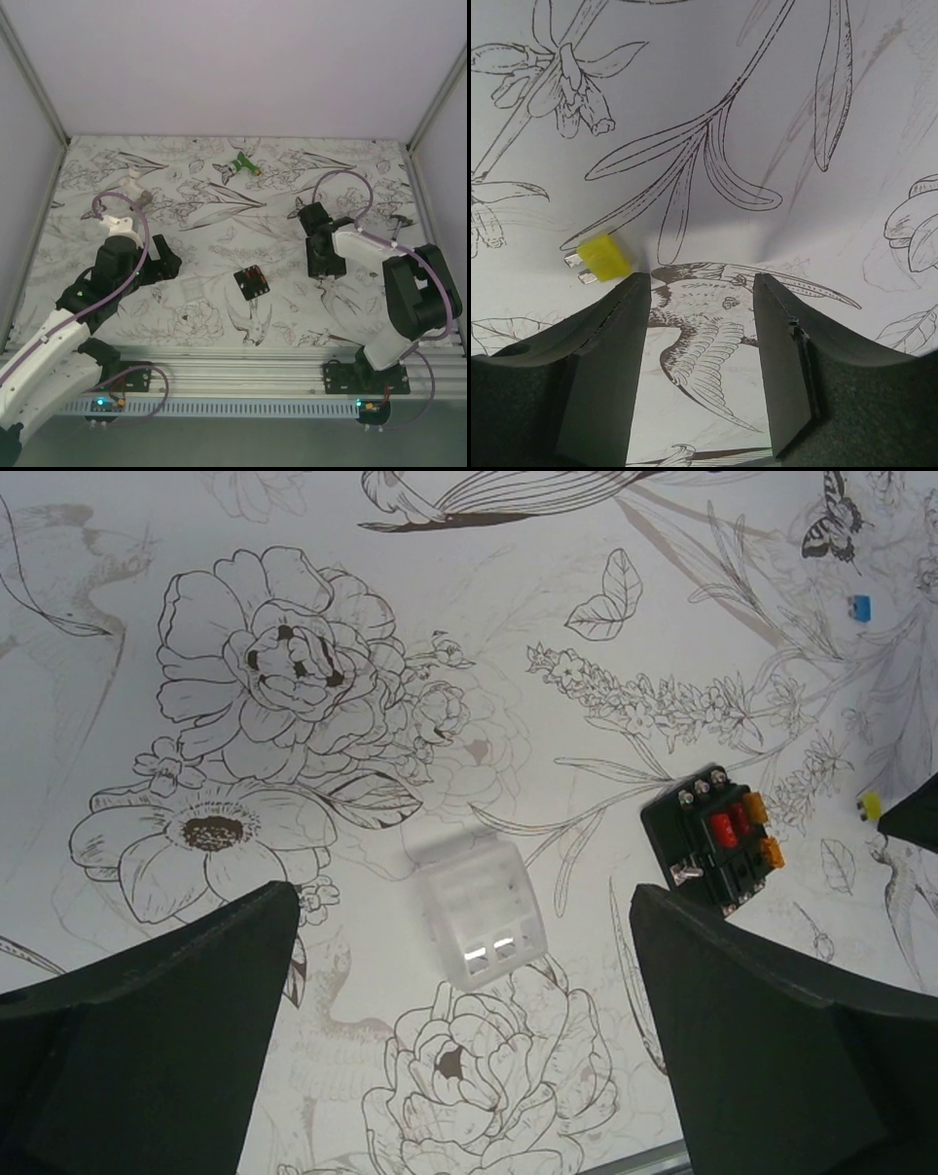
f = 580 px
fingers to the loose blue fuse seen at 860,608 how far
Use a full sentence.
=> Right now, the loose blue fuse seen at 860,608 is 44.1 cm from the gripper tips.
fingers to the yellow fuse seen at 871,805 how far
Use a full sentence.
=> Right now, the yellow fuse seen at 871,805 is 40.7 cm from the gripper tips.
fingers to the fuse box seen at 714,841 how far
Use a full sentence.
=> Right now, the fuse box seen at 714,841 is 22.6 cm from the gripper tips.
